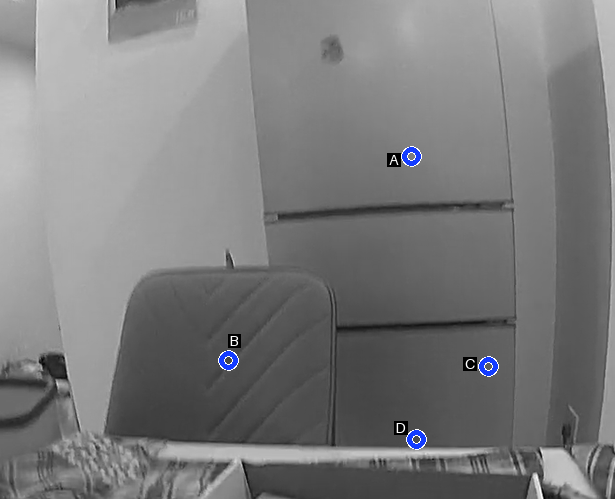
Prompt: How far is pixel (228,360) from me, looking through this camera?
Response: 64.2 centimeters

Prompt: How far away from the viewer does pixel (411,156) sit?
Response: 110.0 centimeters

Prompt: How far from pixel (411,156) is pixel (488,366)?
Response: 47.4 centimeters

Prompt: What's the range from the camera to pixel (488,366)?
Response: 110.1 centimeters

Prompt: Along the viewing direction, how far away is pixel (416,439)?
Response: 113.8 centimeters

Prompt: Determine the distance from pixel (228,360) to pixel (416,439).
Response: 66.5 centimeters

